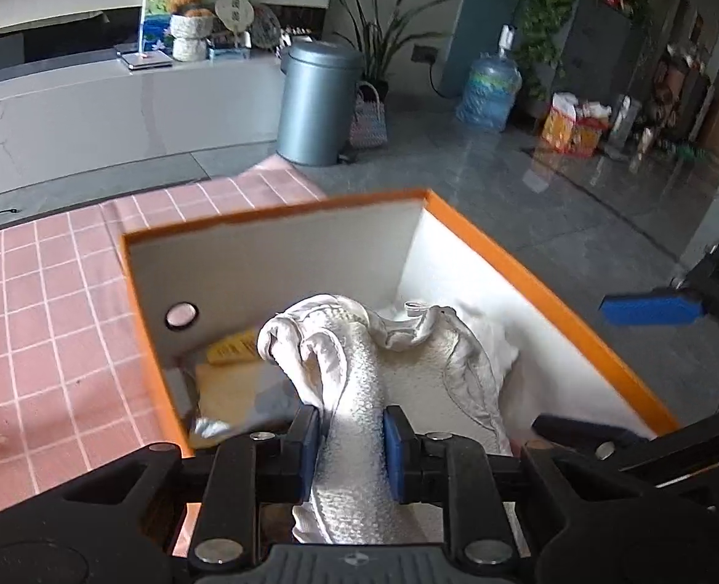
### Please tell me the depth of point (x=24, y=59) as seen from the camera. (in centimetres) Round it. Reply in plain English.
The camera sees point (x=24, y=59) at a depth of 106cm.

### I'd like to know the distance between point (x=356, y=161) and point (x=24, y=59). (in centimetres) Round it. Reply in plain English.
The straight-line distance between point (x=356, y=161) and point (x=24, y=59) is 126cm.

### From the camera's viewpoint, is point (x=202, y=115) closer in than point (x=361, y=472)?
No.

